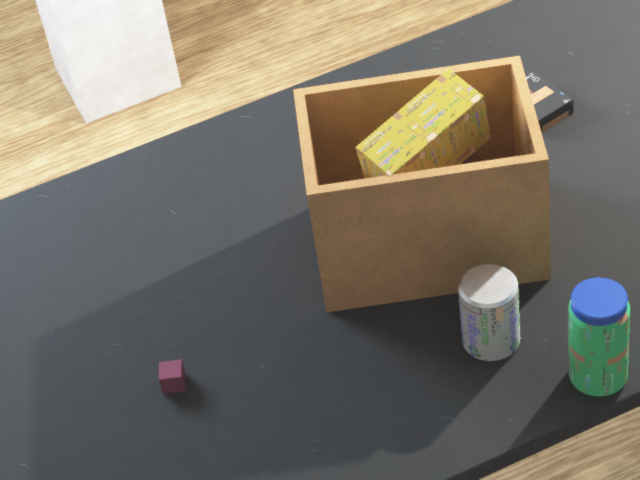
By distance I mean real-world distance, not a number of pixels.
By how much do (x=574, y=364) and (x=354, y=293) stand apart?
0.315 metres

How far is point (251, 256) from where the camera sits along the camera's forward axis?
229.2cm

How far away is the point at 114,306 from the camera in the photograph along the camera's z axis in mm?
2256

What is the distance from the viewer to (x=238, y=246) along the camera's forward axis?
2308 mm

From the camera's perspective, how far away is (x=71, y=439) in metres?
2.107

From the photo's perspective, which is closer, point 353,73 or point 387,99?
point 387,99

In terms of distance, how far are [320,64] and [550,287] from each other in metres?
1.837

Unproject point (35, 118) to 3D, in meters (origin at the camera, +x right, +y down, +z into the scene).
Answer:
(-0.670, -0.286, 3.921)

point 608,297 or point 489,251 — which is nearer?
point 608,297

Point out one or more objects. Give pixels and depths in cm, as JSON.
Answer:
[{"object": "jar", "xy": [598, 336], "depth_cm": 197.0}, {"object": "cube", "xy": [172, 376], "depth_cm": 212.0}]

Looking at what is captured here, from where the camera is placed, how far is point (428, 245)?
6.996ft

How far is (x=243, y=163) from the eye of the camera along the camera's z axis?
2423 millimetres

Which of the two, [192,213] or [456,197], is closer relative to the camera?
[456,197]

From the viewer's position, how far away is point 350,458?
2037 millimetres

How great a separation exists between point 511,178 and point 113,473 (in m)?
0.613

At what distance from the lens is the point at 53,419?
6.996 feet

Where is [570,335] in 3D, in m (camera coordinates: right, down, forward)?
(0.302, 0.115, 2.010)

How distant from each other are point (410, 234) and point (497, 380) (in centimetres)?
21.4
